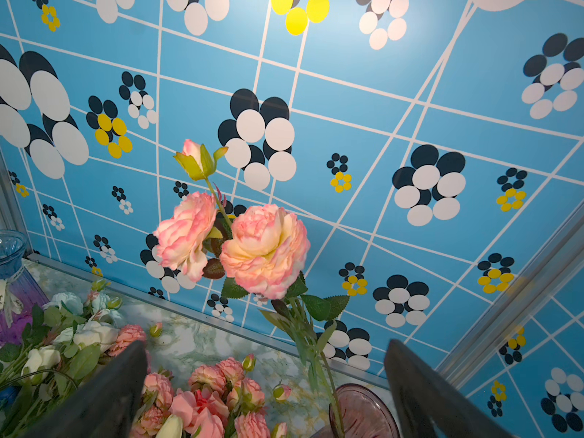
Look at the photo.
How far past the fingertips, in the pointing direction, is the stem seen at 229,227? No need to be exact.

133 millimetres

What's the horizontal offset of the stem seen at 229,227 from the tool tip in this view? No need to be exact.

left 28 millimetres

